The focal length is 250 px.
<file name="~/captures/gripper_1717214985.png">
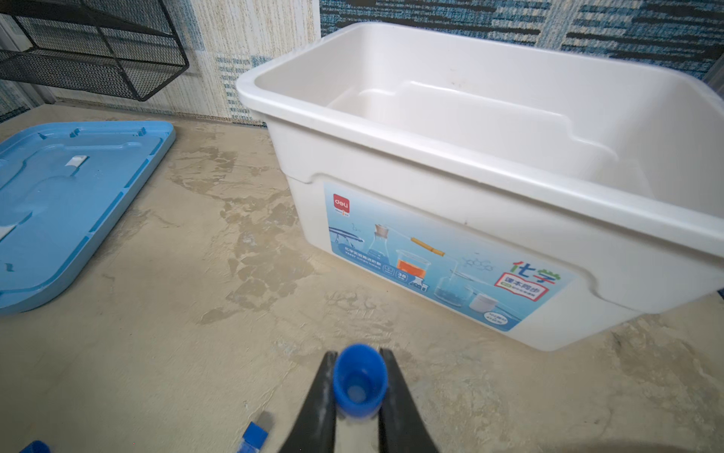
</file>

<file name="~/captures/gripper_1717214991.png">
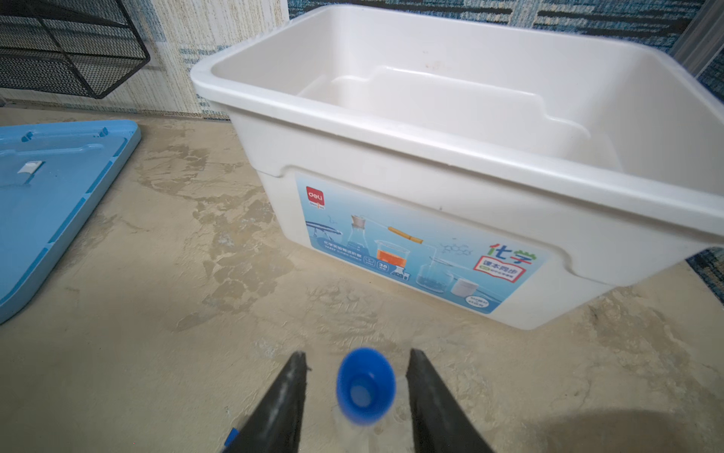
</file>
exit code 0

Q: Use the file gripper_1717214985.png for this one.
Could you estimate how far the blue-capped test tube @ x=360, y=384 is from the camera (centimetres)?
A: 8.6 cm
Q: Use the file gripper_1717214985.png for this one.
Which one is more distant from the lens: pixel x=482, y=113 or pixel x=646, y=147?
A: Pixel x=482, y=113
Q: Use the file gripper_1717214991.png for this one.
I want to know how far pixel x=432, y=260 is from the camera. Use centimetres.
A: 20.4 cm
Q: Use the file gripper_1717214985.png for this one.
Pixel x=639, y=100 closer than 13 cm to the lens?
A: No
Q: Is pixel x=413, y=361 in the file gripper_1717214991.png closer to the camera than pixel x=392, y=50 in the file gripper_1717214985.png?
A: Yes
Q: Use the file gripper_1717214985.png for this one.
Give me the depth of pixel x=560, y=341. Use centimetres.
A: 20.9 cm
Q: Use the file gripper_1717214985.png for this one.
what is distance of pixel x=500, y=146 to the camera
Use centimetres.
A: 31.5 cm
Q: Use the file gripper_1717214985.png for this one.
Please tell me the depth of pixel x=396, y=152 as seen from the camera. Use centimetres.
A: 14.1 cm
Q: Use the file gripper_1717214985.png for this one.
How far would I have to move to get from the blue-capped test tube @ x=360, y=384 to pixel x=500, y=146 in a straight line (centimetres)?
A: 32.1 cm
